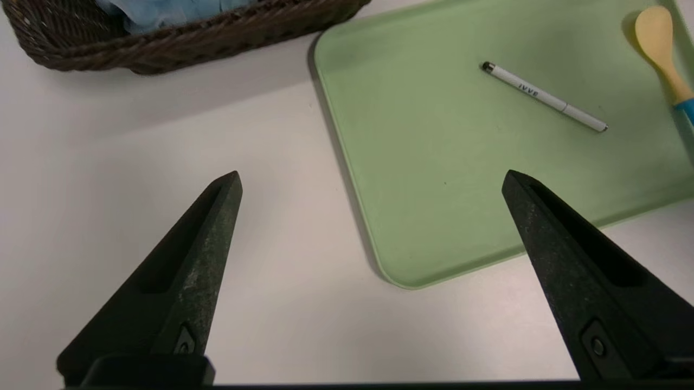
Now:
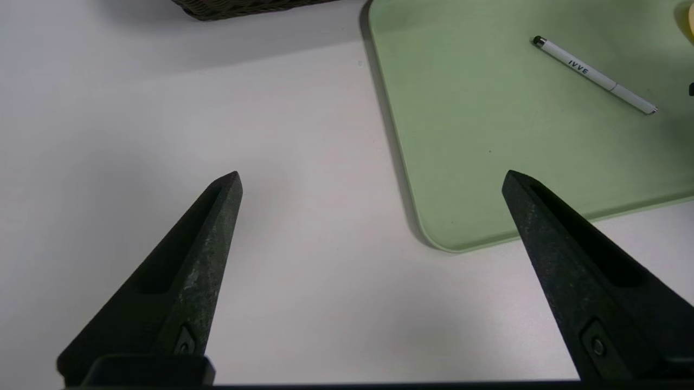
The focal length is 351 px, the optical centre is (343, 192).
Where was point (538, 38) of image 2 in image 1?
[486, 63]
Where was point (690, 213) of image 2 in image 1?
[645, 228]
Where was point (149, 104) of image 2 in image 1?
[106, 162]
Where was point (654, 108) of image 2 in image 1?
[605, 126]
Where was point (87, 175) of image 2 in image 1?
[52, 238]
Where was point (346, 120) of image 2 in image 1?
[300, 163]
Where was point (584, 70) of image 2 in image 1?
[535, 93]
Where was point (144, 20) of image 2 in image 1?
[94, 78]
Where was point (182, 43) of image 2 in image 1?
[133, 98]
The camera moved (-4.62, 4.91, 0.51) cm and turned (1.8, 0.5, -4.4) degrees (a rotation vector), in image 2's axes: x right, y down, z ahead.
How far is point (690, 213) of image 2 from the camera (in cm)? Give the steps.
Same point in image 1: (645, 228)
Lens distortion: small
With the camera's turn undone = (645, 228) rotated by (-1.8, -0.5, 4.4) degrees = (637, 262)
Disparity in x = 637 - 690 = -53 px
Pixels from centre = 637 - 343 = 294 px
Depth = (focal length * move right - pixels from centre * move ahead) / disparity = (351 * (-4.62) - 294 * 0.51) / (-53) = (-1621.62 - 149.94) / (-53) = -1771.56 / (-53) = 33.4 cm
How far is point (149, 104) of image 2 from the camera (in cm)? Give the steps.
Same point in image 1: (106, 162)
Lens distortion: small
With the camera's turn undone = (106, 162) rotated by (-1.8, -0.5, 4.4) degrees = (105, 155)
Disparity in y = 155 - 104 = 51 px
Pixels from centre = 155 - 192 = -37 px
Depth = (focal length * move down - pixels from centre * move ahead) / disparity = (351 * 4.91 - (-37) * 0.51) / 51 = (1723.41 - (-18.87)) / 51 = 1742.28 / 51 = 34.2 cm
